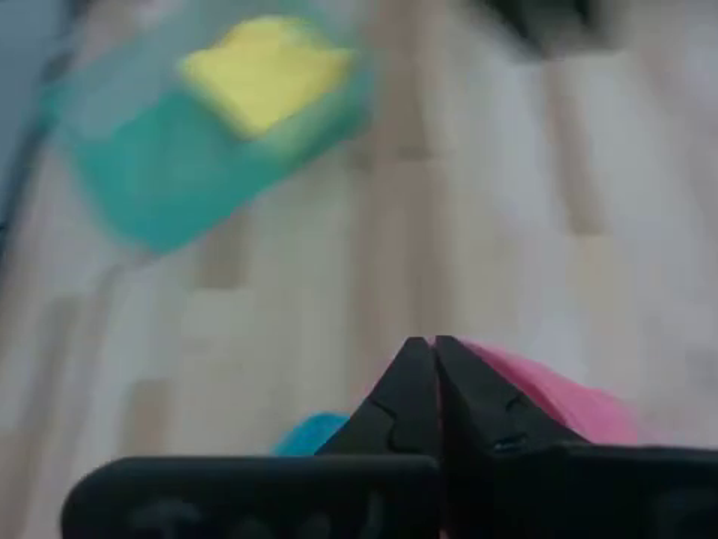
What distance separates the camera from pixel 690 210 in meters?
0.380

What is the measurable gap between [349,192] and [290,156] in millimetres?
60

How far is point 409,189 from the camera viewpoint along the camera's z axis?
16.69 inches

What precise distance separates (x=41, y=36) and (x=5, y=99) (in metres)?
0.093

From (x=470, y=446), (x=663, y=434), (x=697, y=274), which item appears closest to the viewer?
(x=470, y=446)

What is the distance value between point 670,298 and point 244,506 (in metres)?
0.400

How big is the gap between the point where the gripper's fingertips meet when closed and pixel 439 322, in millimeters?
270

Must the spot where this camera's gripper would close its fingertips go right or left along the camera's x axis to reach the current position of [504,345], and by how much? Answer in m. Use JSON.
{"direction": "right", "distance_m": 0.095}

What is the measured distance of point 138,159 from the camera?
1.571ft

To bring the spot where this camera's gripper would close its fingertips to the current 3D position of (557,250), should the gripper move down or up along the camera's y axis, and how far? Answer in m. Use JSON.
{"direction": "up", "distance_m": 0.034}

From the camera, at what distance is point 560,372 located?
34.6 cm

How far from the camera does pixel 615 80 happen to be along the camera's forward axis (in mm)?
441

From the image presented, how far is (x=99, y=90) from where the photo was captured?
52.5 cm

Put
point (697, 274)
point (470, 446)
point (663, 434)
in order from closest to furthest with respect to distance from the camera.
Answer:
point (470, 446) → point (663, 434) → point (697, 274)

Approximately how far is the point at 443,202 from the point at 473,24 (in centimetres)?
21.3

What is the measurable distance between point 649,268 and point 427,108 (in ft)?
0.781

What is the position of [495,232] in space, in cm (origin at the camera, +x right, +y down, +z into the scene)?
(11.3, -3.0, 39.6)

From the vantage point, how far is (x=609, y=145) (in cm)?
41.4

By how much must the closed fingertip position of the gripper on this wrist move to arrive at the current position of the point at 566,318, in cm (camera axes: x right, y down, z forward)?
(14.2, 1.7, 25.2)

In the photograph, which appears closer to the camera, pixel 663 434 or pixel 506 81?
pixel 663 434

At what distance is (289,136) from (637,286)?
303 mm

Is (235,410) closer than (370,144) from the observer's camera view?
Yes

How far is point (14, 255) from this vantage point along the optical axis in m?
0.456

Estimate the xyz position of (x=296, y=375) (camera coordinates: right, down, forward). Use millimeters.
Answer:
(-47, 80, 373)

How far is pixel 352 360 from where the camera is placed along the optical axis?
37.1 cm

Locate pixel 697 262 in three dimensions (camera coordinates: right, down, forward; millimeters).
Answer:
(261, -5, 362)

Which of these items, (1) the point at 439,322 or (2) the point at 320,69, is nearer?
(1) the point at 439,322
